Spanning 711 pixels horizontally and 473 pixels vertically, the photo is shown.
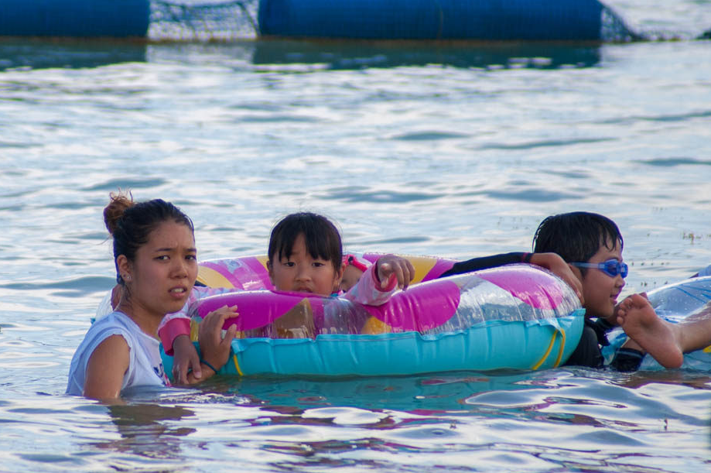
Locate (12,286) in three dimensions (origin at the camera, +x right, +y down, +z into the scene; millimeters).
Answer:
(-1951, 286, 11765)

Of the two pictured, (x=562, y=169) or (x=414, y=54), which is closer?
(x=562, y=169)

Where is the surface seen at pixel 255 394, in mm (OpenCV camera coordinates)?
(-379, 600, 7860)

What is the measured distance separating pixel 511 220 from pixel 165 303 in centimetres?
770

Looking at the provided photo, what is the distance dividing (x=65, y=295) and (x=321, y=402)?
420cm

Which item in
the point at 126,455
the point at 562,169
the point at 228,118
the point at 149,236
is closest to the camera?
the point at 126,455

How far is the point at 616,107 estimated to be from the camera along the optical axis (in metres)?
24.4

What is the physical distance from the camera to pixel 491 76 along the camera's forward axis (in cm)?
2941

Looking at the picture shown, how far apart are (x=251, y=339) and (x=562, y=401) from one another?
126 cm

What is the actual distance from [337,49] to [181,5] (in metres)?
2.70

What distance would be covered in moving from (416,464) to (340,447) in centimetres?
39

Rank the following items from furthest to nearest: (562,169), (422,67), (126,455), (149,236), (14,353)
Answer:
1. (422,67)
2. (562,169)
3. (14,353)
4. (149,236)
5. (126,455)

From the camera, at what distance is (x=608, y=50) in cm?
3509

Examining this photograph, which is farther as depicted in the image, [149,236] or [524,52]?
[524,52]

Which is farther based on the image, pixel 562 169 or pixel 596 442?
pixel 562 169

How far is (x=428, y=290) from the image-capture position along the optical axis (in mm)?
8328

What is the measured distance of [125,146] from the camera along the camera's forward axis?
1995 centimetres

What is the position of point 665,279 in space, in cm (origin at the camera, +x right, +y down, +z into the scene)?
(180, 25, 1197)

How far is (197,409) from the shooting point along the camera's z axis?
24.4 feet

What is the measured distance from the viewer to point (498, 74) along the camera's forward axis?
97.3 ft

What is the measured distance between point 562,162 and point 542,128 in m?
3.21

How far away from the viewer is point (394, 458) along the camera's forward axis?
20.7ft

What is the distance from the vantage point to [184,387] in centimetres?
787
